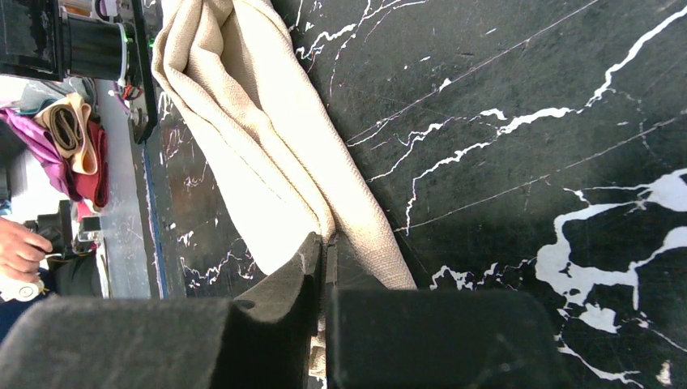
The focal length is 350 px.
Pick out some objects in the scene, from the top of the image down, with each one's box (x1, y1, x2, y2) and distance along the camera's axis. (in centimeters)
tan folded cloth: [34, 93, 98, 175]; 55.7 cm
red cloth: [74, 121, 109, 207]; 60.1 cm

